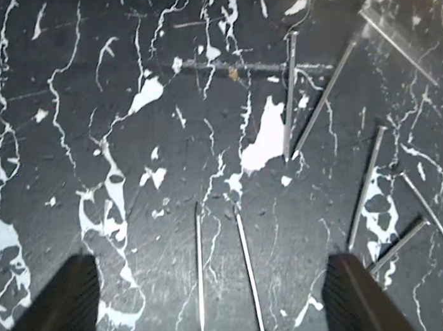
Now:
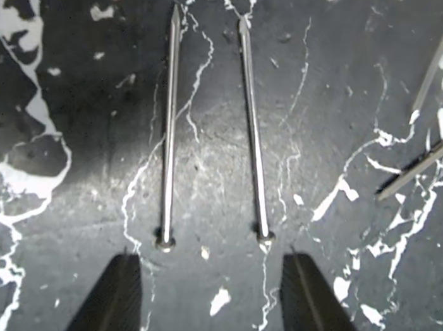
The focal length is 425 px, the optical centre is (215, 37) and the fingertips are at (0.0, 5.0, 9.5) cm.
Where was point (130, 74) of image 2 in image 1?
[175, 246]
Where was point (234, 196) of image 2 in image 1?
[242, 315]
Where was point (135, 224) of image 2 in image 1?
out of view
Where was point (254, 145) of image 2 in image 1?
[251, 281]
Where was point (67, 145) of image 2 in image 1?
[143, 293]
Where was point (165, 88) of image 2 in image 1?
[196, 252]
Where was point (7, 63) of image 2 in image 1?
[109, 249]
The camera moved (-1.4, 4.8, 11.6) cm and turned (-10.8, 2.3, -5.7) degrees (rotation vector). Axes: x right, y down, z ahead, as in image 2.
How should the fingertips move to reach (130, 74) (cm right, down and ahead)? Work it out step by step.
Same point in image 1: (175, 246)
Lens distortion: small, but non-square pixels can throw off triangulation
Estimated depth ~ 13.1 cm
Right of the camera = (x - centre x) * depth / focal length = (130 - 215) * 13.1 / 425 = -2.6 cm
Down from the camera = (y - centre y) * depth / focal length = (74 - 37) * 13.1 / 425 = 1.1 cm
Offset = (right, down, depth) - fingertips = (-2.6, 1.1, 13.1) - (0.0, 5.0, 9.5) = (-2.6, -3.9, 3.6) cm
Is that point where the fingertips would close? no
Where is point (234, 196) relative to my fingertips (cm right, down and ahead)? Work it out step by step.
Same point in image 1: (242, 315)
Lens distortion: small
Corrected for the turn = (242, 315) rotated by (10.8, -2.3, 5.7) degrees = (202, 212)
Disparity in x = 202 - 234 = -32 px
Pixels from centre = 202 - 215 = -13 px
Depth = (focal length * move right - pixels from centre * move ahead) / disparity = (425 * (-1.4) - (-13) * 11.6) / (-32) = (-595 - (-150.8)) / (-32) = -444.2 / (-32) = 13.9 cm
Right of the camera ~ 0.6 cm
Down from the camera ~ 4.9 cm
Offset = (right, down, depth) - fingertips = (0.6, 4.9, 13.9) - (0.0, 5.0, 9.5) = (0.6, -0.1, 4.4) cm
Is that point where the fingertips would close? no
